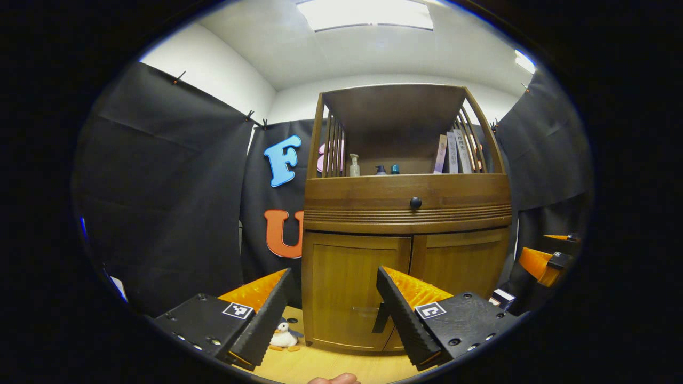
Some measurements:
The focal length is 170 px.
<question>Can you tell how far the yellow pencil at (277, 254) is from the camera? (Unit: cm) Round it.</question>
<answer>Not in view.</answer>
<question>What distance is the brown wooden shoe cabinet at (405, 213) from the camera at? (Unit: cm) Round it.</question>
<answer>34</answer>
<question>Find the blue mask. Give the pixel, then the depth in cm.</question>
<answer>Not in frame.</answer>
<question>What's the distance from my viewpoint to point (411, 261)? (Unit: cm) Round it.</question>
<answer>32</answer>
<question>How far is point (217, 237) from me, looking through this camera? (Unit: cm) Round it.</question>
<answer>65</answer>
